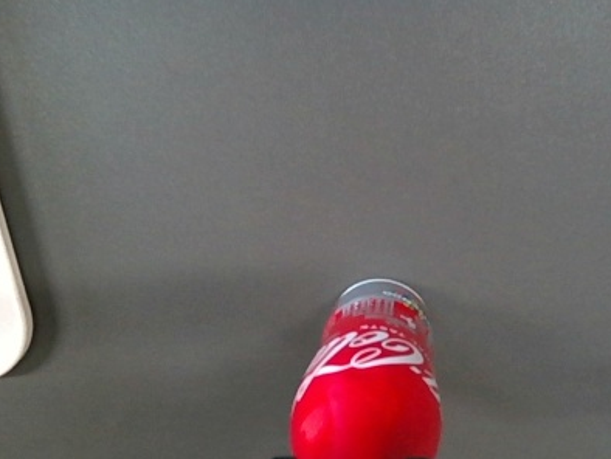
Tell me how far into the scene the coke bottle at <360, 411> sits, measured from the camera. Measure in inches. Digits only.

6.1

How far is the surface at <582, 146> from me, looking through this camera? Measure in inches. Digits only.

10.7

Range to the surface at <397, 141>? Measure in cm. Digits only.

28.3

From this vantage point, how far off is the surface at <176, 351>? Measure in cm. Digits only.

31.3

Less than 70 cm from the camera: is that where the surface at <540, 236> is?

yes

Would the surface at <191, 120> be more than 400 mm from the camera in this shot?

no

